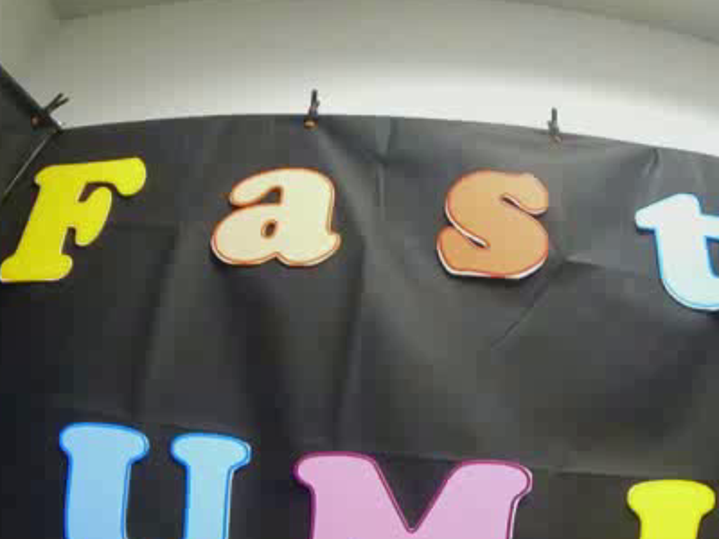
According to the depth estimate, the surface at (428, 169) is 104.8 centimeters from the camera.
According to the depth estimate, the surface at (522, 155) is 106.5 centimeters from the camera.
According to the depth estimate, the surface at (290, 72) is 155.8 centimeters from the camera.
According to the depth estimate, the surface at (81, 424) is 82.6 centimeters from the camera.
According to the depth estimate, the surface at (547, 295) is 90.8 centimeters from the camera.
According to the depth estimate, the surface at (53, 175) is 109.3 centimeters from the camera.
